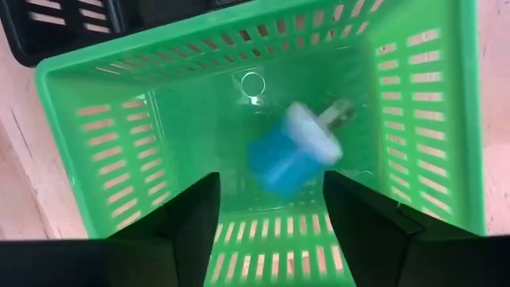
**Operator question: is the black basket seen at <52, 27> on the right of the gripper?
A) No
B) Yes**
A) No

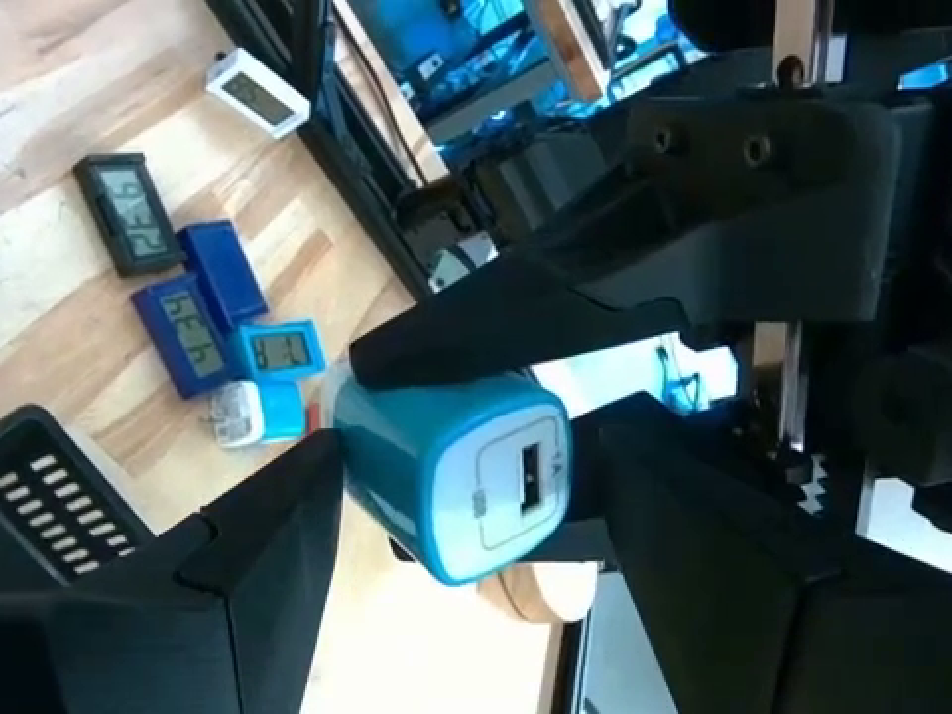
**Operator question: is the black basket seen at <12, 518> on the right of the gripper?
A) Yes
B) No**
B) No

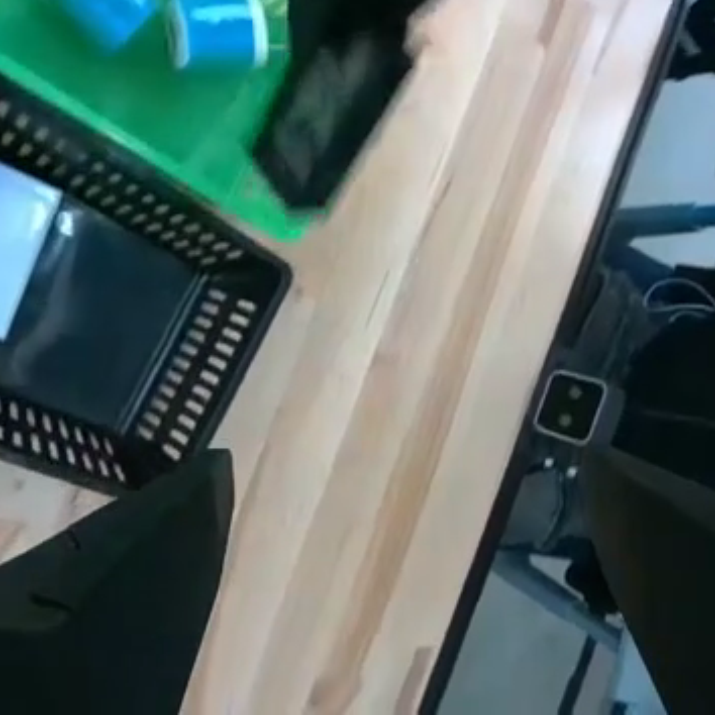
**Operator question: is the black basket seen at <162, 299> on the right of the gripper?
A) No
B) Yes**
A) No

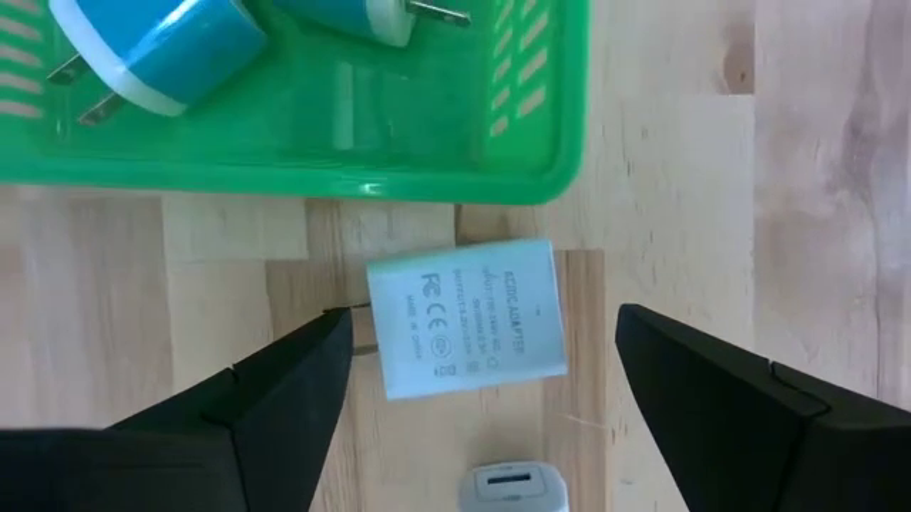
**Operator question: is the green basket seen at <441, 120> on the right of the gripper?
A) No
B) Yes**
A) No

